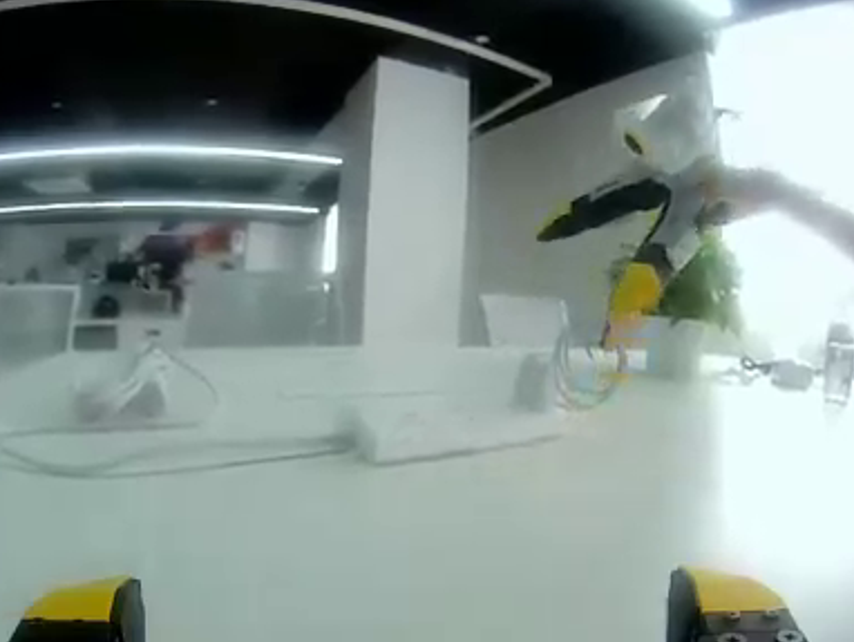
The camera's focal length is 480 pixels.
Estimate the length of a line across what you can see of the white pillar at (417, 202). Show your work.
True size: about 81.7 cm
Edge pixels: (340, 202), (466, 202)
Apparent size = 466 - 340 = 126 px
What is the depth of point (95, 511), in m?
0.235
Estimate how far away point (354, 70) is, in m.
2.808
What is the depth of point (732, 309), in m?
0.794
